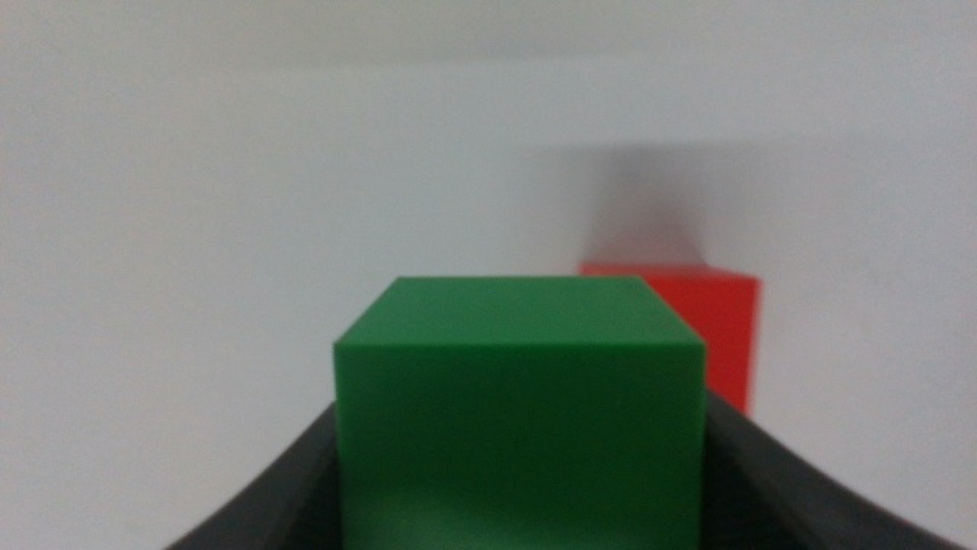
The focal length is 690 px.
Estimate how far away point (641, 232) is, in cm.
25.7
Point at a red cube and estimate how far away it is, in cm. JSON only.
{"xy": [713, 295], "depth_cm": 21.2}
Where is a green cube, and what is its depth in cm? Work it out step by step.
Location: (521, 387)
Edges: (338, 413), (704, 413)
Size in the image = 704 - 338 = 366 px
True size ≈ 5.2 cm
Depth = focal length * true size / size in the image = 690 * 5.2 / 366 = 9.8 cm
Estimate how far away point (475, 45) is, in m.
0.252
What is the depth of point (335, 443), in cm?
9.8
